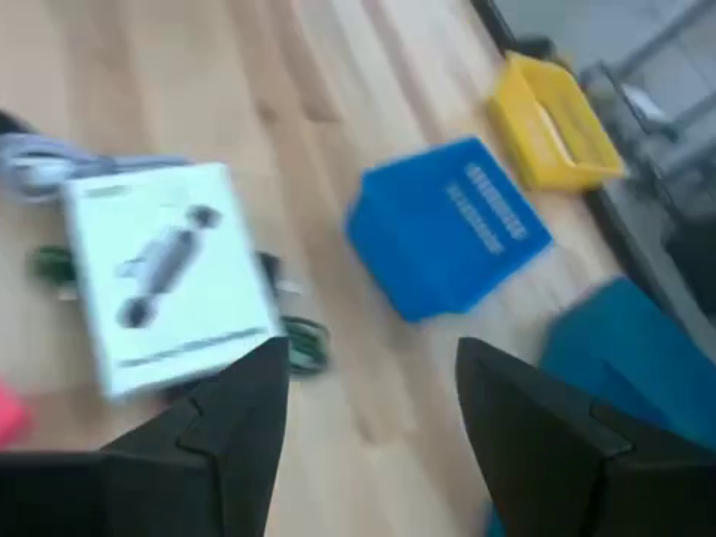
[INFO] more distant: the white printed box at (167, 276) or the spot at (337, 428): The spot at (337, 428).
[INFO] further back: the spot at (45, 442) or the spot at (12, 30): The spot at (12, 30).
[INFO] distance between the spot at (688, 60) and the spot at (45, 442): 383.4 cm.
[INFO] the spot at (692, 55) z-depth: 306.7 cm.
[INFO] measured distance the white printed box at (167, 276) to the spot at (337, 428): 13.9 cm.
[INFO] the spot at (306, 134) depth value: 40.3 cm.
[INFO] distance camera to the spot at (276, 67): 42.4 cm.
